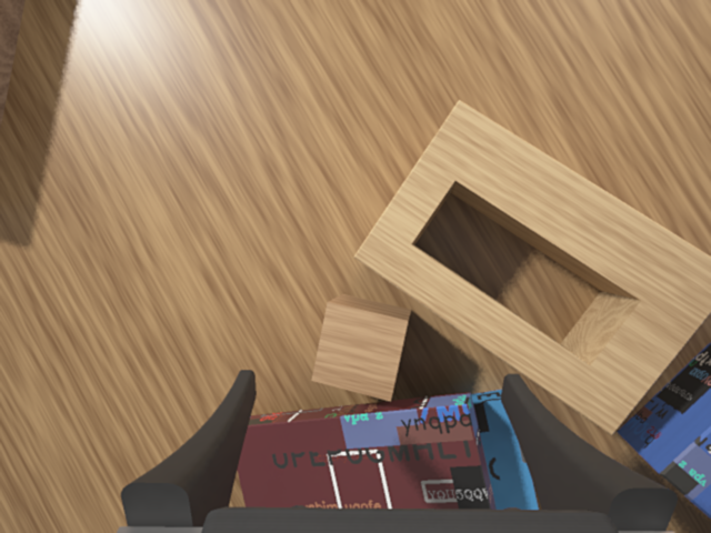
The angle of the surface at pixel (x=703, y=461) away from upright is 90 deg.
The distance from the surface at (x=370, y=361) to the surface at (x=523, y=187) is 8 centimetres.
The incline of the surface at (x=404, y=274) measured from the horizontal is 0 deg.
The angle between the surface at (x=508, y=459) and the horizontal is 0 deg.
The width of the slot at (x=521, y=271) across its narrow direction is 3 centimetres.
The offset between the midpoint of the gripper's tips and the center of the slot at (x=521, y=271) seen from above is 6 centimetres.
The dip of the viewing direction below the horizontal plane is 80 deg.
